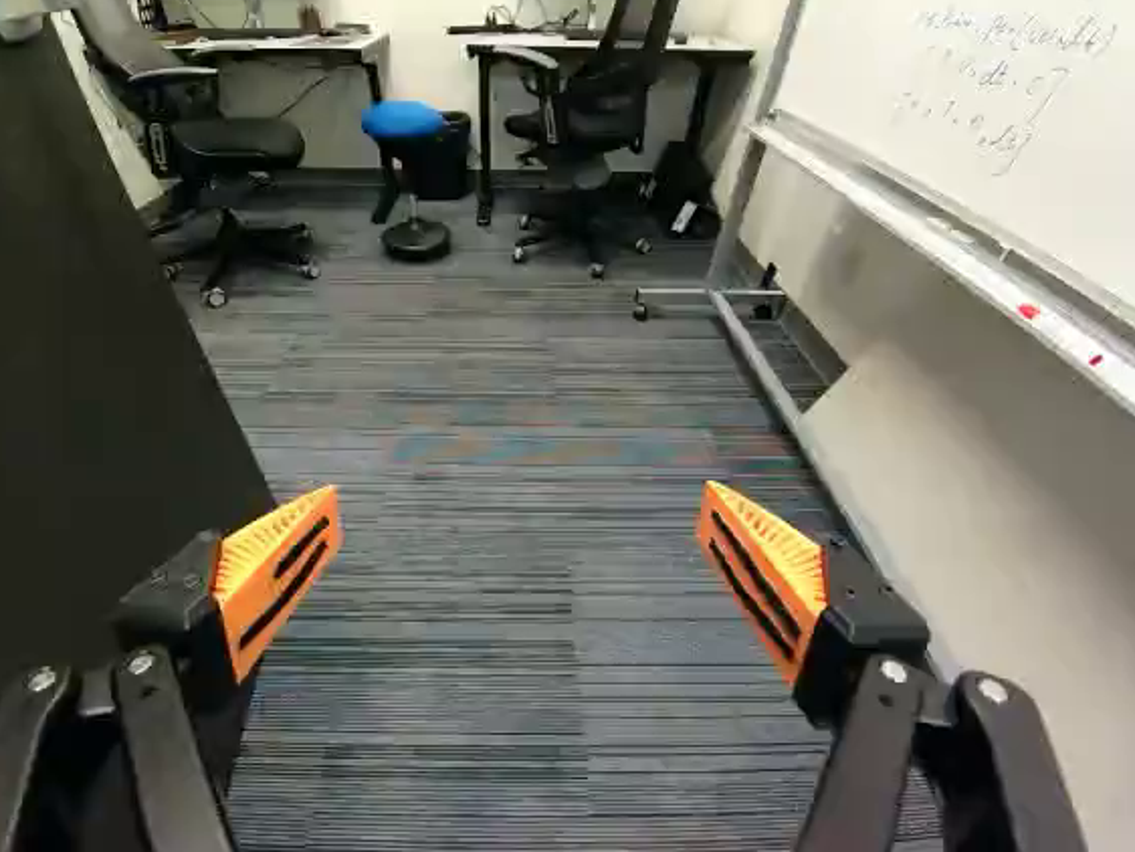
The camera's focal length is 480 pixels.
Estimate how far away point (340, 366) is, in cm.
159.0
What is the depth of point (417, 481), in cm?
123.9
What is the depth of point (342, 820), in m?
0.737
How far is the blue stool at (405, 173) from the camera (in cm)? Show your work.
Actual size ≈ 60.8 cm
Edges: (404, 101), (407, 260)
Size in pixels = sqrt((407 - 404)^2 + (260 - 101)^2) = 159 px
Depth = focal length * actual size / size in pixels = 480 * 60.8 / 159 = 183.5 cm
